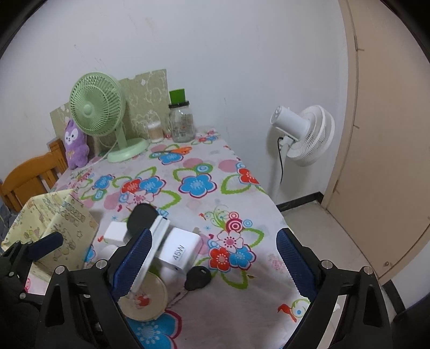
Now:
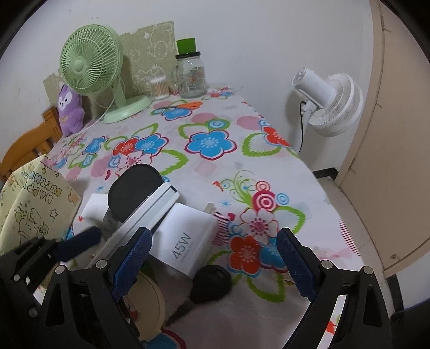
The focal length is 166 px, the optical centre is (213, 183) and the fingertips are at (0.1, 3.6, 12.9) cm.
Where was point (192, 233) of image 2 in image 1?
[185, 245]
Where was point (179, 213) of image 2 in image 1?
[176, 233]
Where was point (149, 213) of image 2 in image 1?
[155, 234]
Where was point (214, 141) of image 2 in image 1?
[200, 183]
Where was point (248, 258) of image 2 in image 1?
[222, 261]
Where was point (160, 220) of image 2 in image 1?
[163, 238]
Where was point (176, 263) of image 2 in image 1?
[175, 263]
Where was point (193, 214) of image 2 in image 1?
[186, 234]
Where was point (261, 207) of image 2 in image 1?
[232, 229]
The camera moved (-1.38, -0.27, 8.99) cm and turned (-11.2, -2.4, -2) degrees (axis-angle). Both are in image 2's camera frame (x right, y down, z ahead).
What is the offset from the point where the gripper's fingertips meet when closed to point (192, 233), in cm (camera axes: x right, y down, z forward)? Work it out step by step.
Match in image 1: (185, 245)
Lens distortion: too large to triangulate
Estimated depth ≈ 13.2 cm
Right of the camera ≈ -1.8 cm
Down from the camera ≈ 4.1 cm
Offset = (right, down, depth) - fingertips = (-1.8, 4.1, 13.2) - (0.1, 3.6, 12.9) = (-1.9, 0.5, 0.3) cm
Between the fingers? yes
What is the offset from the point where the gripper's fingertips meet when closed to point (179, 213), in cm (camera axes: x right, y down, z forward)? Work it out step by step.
Match in image 1: (176, 233)
Lens distortion: too large to triangulate
Estimated depth ≈ 14.5 cm
Right of the camera ≈ -3.1 cm
Down from the camera ≈ 2.7 cm
Offset = (right, down, depth) - fingertips = (-3.1, 2.7, 14.5) - (0.1, 3.6, 12.9) = (-3.2, -0.9, 1.6) cm
Between the fingers? no
